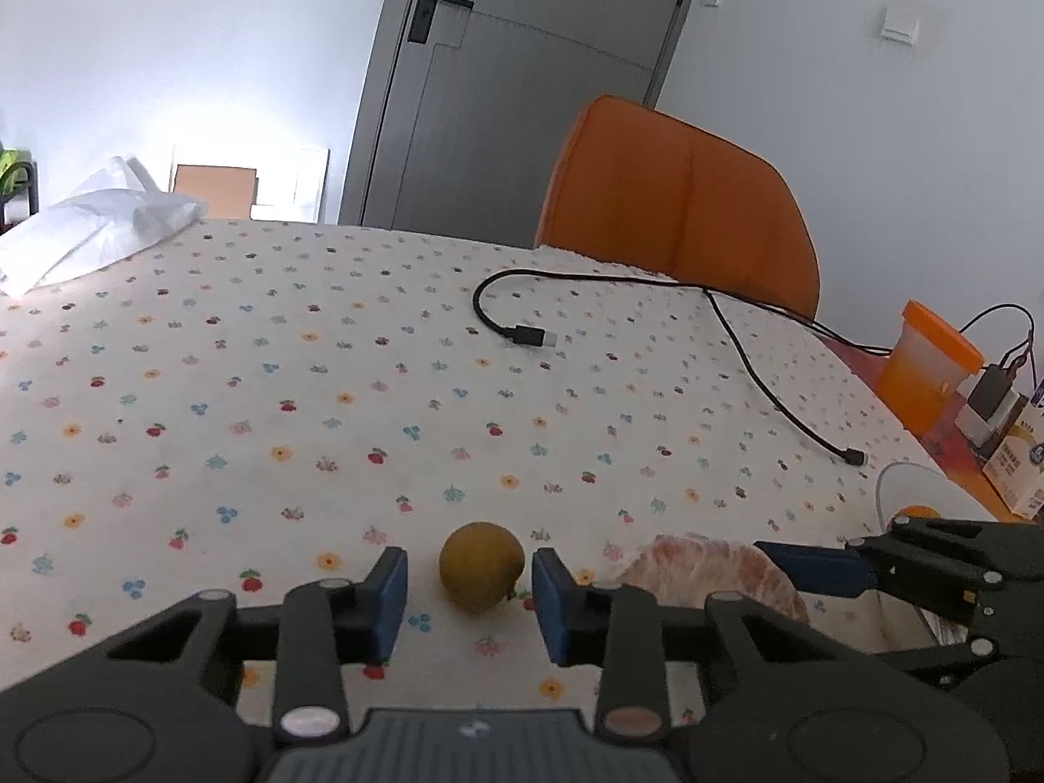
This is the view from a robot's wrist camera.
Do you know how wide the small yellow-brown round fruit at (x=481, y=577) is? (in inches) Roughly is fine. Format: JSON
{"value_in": 1}

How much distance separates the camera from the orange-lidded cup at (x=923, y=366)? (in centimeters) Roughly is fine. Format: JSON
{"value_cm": 38}

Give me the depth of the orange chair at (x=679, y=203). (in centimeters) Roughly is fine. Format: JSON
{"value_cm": 67}

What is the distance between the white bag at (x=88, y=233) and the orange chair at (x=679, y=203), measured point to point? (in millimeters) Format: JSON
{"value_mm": 690}

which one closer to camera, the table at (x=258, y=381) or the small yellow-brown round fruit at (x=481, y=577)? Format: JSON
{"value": "small yellow-brown round fruit"}

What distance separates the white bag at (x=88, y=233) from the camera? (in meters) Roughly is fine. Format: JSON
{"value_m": 0.24}

